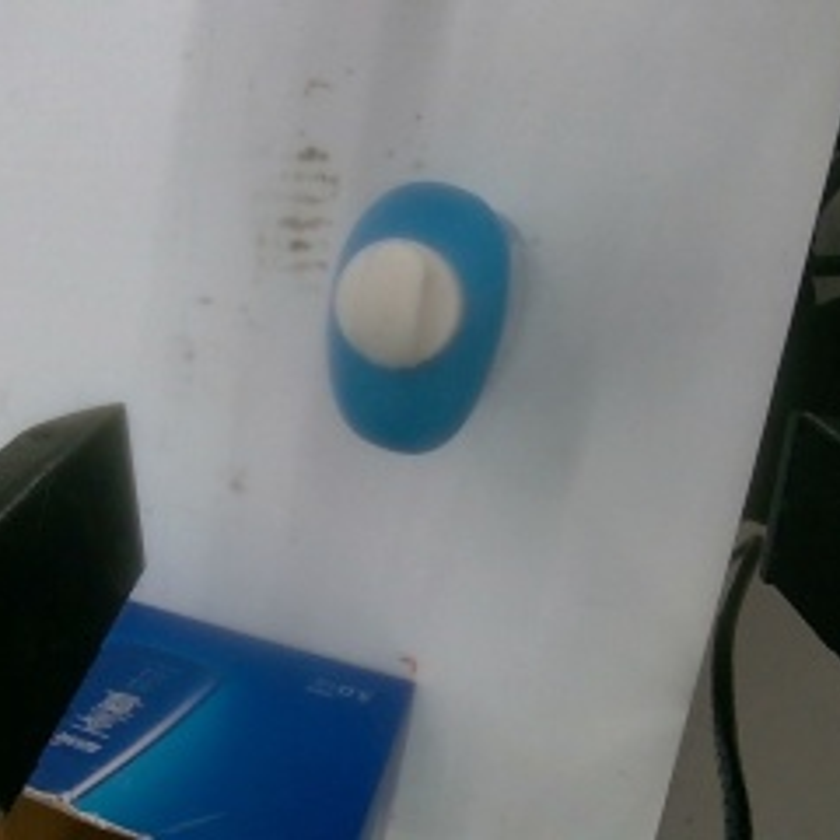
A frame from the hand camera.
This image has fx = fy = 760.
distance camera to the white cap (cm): 19.3
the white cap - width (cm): 3.2
